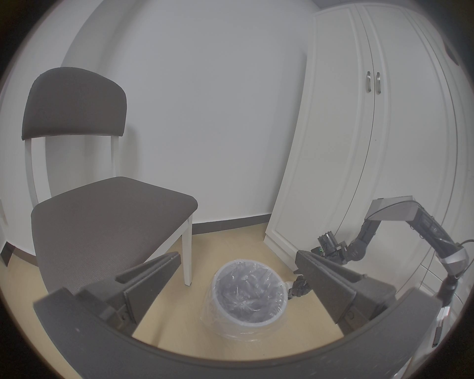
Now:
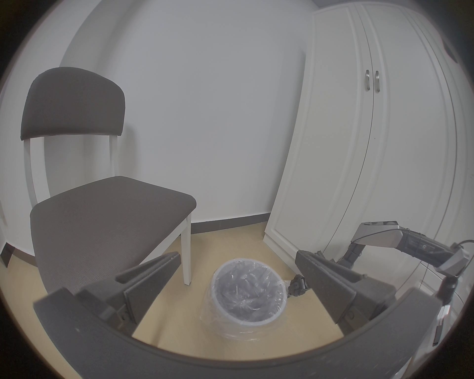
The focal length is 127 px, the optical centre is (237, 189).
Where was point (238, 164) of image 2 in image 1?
[239, 166]
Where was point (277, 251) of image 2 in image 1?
[278, 252]
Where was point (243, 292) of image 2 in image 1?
[243, 293]
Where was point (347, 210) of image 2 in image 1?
[348, 211]
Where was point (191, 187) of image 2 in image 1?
[192, 188]
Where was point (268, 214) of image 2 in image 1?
[269, 215]
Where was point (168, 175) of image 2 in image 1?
[170, 176]
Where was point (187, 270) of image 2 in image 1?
[187, 271]
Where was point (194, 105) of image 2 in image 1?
[196, 106]
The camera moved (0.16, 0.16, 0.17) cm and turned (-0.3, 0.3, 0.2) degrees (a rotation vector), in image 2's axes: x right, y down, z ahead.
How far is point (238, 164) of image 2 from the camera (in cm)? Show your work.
In image 1: (239, 166)
Lens distortion: small
With the camera's turn undone = (239, 166) rotated by (0.3, -0.3, -0.2) degrees = (238, 165)
Shift in y = 165 - 164 = 1 px, too small to triangulate
Estimated depth ≈ 79.1 cm
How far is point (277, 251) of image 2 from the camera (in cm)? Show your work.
In image 1: (278, 252)
Lens distortion: too large to triangulate
Estimated depth ≈ 77.1 cm
